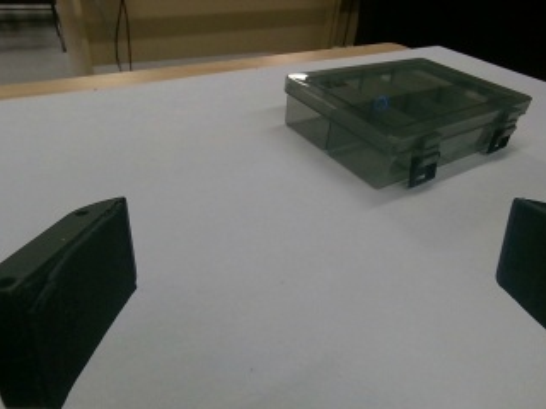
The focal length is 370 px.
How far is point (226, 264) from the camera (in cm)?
20.8
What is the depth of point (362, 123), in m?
0.269
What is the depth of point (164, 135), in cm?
32.1
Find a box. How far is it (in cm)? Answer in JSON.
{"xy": [403, 115], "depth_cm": 28.6}
